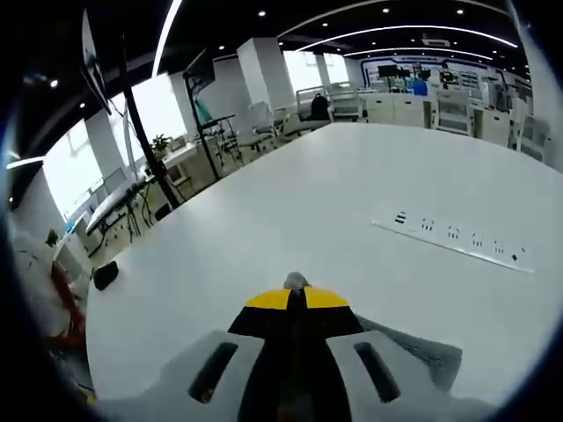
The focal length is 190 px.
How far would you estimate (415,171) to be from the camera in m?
0.319

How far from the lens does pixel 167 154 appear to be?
2.235m

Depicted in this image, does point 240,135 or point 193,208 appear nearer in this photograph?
point 193,208

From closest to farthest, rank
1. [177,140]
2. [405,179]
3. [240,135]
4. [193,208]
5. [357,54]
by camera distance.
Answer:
[405,179] < [193,208] < [177,140] < [240,135] < [357,54]

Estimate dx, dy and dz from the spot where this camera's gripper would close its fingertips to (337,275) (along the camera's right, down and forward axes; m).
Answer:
(0.040, 0.022, 0.062)

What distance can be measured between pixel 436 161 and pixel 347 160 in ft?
0.756

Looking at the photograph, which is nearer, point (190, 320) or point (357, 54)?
point (190, 320)

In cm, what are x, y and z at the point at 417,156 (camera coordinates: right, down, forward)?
(31.0, -11.9, 36.8)

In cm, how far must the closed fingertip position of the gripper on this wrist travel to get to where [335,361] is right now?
8.5

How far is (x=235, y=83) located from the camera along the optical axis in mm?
3982

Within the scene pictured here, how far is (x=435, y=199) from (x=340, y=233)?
0.176 m

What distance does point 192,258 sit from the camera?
269mm

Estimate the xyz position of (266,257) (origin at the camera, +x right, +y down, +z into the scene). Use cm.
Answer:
(-3.3, 6.9, 24.0)

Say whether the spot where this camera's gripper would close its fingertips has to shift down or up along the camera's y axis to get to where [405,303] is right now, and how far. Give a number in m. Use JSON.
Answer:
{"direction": "down", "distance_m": 0.040}

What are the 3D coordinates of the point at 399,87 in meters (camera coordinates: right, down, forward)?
(3.184, -3.450, 3.930)

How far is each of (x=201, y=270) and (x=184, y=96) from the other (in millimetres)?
4882

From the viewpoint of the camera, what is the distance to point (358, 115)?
2.228 meters

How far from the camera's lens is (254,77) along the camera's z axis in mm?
3503

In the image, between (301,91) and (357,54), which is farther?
(357,54)

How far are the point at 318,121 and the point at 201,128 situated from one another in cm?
149.9

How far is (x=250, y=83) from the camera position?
144.00 inches

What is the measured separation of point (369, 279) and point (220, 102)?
4.956 meters

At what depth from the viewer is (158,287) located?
224 millimetres

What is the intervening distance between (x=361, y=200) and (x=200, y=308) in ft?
0.930

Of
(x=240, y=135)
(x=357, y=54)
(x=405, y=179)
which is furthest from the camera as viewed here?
(x=357, y=54)

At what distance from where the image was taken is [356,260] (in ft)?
0.652

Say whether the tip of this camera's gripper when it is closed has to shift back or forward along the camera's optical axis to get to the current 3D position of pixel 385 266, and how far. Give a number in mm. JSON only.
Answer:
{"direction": "forward", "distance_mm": 52}
